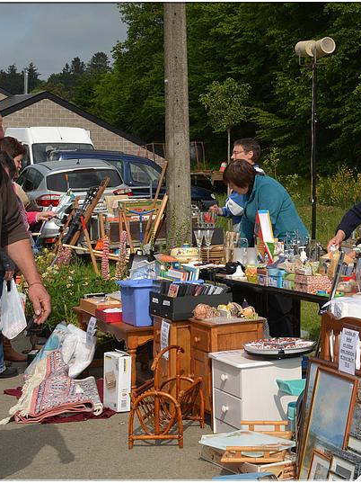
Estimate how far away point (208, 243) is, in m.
7.086
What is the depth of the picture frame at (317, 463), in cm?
388.9
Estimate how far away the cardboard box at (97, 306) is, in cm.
686.3
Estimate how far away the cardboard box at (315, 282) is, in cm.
540.2
